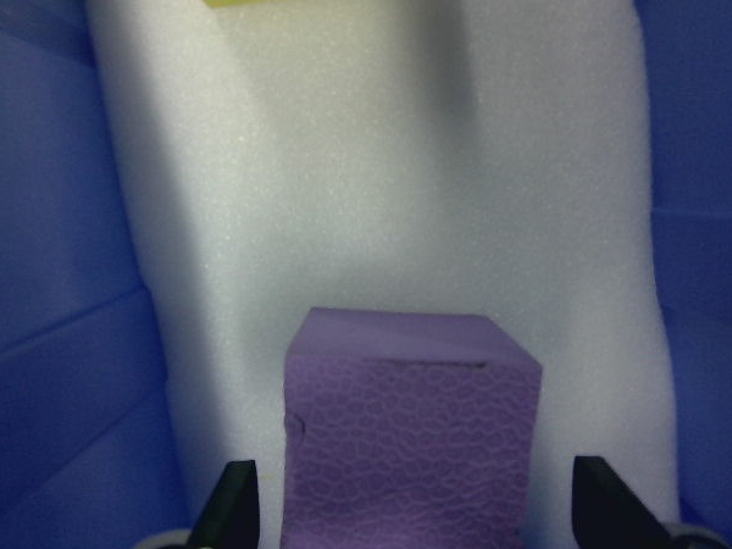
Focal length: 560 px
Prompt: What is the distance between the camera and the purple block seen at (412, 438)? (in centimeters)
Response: 13.6

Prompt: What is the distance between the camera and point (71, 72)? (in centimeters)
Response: 16.5

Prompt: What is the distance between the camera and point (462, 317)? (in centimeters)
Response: 18.4

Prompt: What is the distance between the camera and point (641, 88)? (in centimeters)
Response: 17.7

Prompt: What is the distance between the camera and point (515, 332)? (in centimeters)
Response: 18.9

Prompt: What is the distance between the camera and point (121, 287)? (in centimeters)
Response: 17.5

